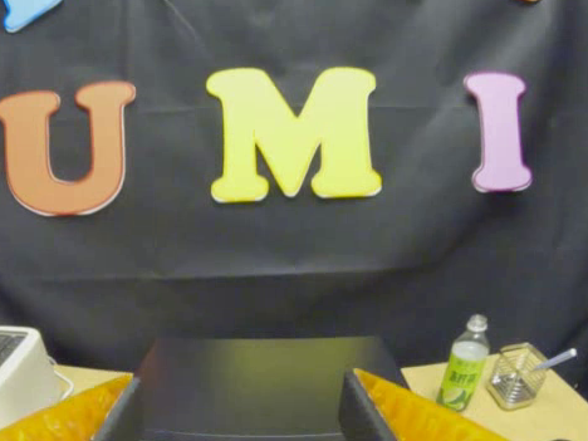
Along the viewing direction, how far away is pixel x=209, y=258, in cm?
77.5 centimetres.
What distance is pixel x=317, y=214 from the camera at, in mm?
784 millimetres.
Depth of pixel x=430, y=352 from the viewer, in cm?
87.5 centimetres.
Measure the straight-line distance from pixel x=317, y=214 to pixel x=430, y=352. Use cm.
47.5 centimetres.
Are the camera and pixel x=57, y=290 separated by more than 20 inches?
Yep.
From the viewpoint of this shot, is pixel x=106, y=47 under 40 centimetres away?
Nope.
